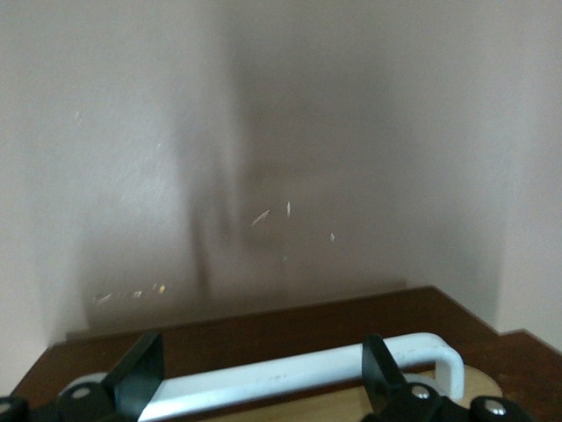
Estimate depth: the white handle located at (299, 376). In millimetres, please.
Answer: 161
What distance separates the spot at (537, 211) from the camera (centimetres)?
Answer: 33.4
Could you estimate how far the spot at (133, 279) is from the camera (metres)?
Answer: 0.273
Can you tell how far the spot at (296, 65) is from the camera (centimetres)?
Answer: 25.9
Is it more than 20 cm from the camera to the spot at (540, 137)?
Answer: Yes.
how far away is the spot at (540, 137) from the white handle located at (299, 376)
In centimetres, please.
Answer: 31.6
